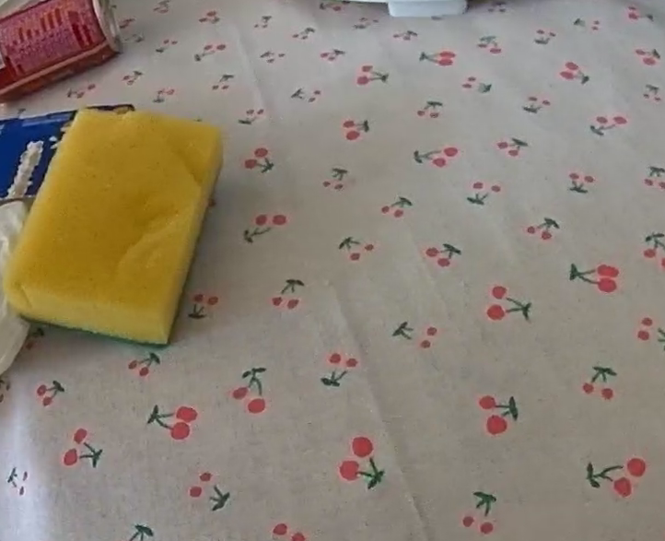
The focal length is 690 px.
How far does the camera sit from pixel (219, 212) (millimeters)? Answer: 281 mm.
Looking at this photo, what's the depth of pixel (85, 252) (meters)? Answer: 0.226 m.
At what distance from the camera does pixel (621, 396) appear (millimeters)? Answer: 197 mm.
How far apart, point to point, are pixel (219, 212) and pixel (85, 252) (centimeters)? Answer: 6.9 cm.
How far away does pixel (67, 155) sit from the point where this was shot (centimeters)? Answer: 24.3 cm.
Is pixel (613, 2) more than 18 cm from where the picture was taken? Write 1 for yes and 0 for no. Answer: 1
